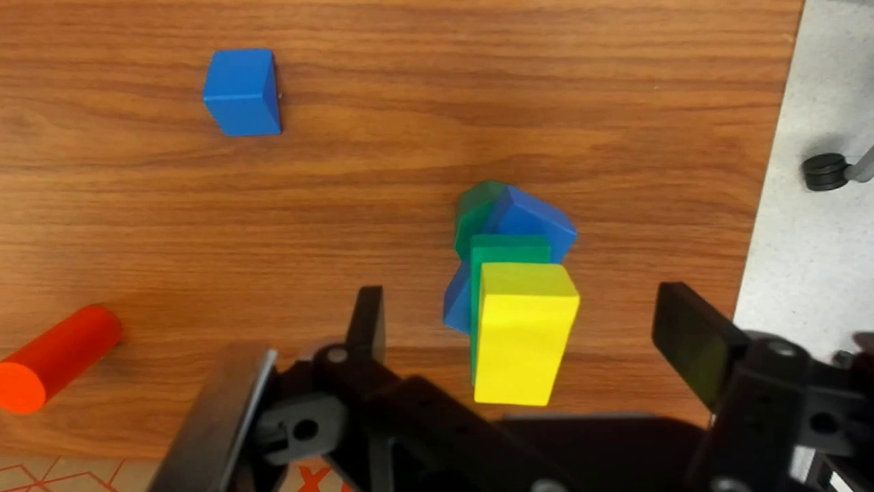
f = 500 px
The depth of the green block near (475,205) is 23.4 centimetres.
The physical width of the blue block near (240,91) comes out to 3.4 centimetres.
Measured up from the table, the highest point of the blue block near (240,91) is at 2.2 centimetres.
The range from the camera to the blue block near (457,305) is 21.1 centimetres.
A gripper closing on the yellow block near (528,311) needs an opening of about 3.1 centimetres.
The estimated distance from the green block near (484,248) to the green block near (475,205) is 5.0 centimetres.
